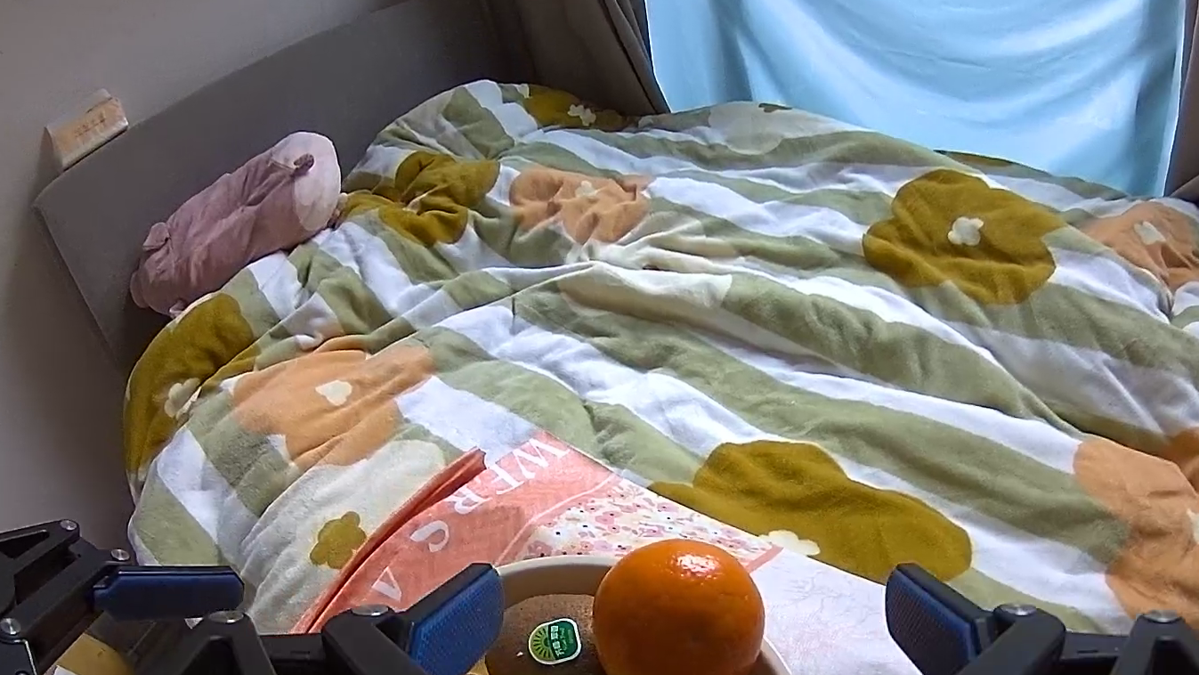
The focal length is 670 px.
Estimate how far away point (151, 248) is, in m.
0.78
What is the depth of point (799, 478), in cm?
58.3
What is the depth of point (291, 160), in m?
0.84
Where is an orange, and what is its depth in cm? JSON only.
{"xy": [677, 613], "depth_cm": 21.8}
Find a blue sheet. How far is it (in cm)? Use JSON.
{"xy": [999, 13], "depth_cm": 100.1}
